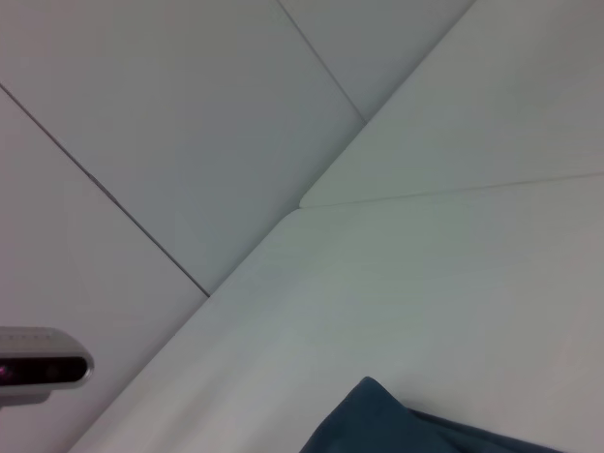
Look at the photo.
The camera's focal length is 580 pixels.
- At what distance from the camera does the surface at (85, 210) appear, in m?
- About 0.744 m.
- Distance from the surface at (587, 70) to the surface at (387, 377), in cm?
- About 38.2 cm.
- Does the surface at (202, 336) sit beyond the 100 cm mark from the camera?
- No.
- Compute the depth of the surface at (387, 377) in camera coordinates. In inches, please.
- About 16.6 in.
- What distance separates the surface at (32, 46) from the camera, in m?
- About 0.710 m.
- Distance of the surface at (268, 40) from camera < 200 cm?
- Yes.
